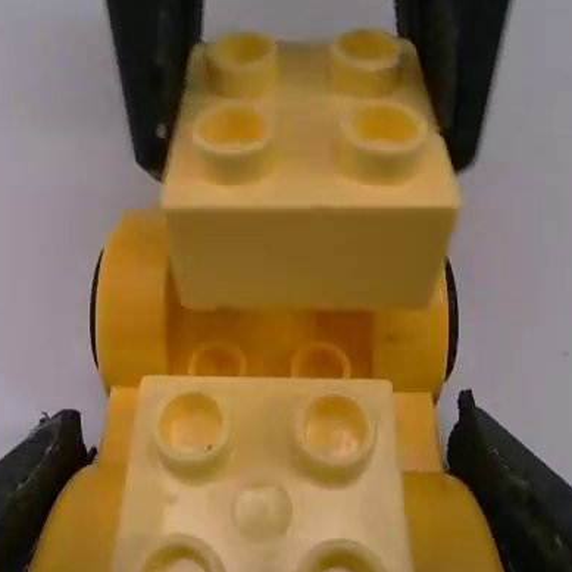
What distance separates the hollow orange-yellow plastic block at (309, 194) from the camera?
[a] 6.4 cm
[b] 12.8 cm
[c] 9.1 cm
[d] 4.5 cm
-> [a] 6.4 cm
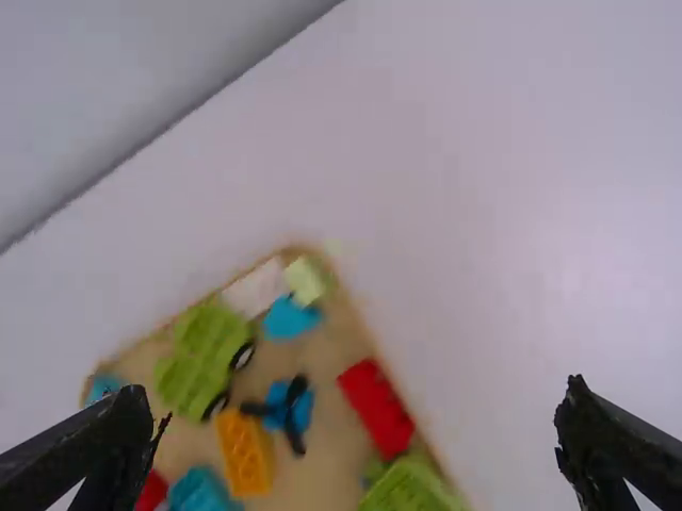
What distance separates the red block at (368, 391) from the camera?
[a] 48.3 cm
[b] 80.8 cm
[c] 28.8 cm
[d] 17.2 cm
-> [c] 28.8 cm
